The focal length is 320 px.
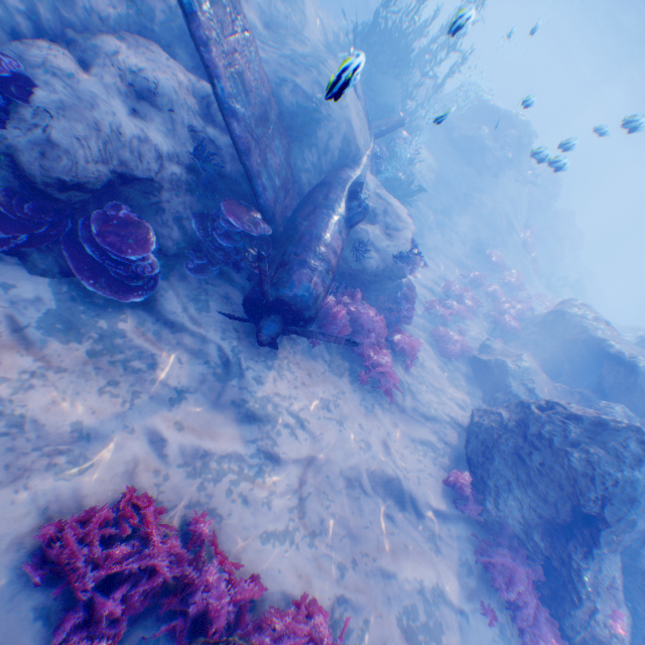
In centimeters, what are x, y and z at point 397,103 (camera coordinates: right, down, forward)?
(381, -1113, 1638)

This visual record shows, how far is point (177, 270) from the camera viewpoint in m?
6.21

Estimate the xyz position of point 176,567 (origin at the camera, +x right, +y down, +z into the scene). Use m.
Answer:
(-1.63, 2.75, 3.61)

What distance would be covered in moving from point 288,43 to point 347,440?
10.9 meters

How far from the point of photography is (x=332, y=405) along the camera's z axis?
7.24m

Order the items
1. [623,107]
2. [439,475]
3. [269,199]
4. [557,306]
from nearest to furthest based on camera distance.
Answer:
[269,199] → [439,475] → [557,306] → [623,107]

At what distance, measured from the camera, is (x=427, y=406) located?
9.34 metres

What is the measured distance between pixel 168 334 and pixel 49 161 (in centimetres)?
281

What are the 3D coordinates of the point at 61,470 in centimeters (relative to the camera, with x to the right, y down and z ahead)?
(-308, 175, 382)

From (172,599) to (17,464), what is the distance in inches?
90.5

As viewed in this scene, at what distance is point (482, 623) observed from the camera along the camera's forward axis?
6176 mm

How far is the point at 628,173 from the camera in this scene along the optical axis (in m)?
69.8

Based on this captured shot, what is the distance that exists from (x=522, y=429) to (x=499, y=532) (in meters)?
2.35

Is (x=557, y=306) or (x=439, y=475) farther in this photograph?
(x=557, y=306)

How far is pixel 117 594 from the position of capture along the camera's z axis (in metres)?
3.26

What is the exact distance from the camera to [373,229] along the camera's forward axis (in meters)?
9.88

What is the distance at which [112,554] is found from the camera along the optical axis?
3.42 meters

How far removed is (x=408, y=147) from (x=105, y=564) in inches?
765

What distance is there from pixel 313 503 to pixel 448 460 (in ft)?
14.3

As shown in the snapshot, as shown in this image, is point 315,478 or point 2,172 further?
point 315,478

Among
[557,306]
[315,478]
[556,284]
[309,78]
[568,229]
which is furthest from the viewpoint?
[568,229]

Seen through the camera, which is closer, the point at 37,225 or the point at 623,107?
the point at 37,225

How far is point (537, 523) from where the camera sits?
7.09 metres
